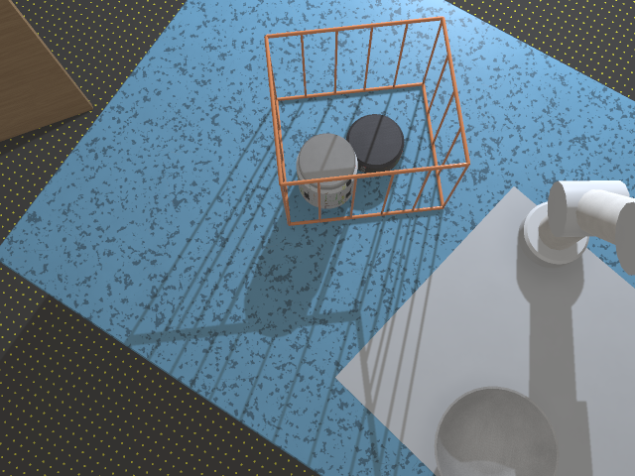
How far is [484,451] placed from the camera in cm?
89.6

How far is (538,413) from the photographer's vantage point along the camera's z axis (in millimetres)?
873

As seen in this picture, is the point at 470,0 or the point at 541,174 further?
the point at 470,0

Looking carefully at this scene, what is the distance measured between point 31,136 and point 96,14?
14.78 inches

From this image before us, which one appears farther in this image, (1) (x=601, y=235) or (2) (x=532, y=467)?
(2) (x=532, y=467)

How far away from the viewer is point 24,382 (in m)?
1.554

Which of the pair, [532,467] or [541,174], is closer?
[532,467]

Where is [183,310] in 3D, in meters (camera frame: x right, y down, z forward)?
(-0.191, 0.104, 0.951)

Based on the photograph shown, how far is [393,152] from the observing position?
0.969 metres

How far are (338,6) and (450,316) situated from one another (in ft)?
1.706

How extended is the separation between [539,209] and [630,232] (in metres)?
0.316

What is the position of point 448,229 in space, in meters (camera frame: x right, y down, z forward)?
(0.192, -0.012, 0.976)

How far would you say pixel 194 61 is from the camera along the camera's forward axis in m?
1.047

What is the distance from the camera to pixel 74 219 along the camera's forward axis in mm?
986

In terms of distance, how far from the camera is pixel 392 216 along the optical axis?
3.220 ft

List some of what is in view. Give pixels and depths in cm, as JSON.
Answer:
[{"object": "bowl", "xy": [495, 436], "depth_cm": 90.0}, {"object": "jar", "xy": [326, 163], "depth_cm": 90.1}]

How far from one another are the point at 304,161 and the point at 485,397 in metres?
0.398

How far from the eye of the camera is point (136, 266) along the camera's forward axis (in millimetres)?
968
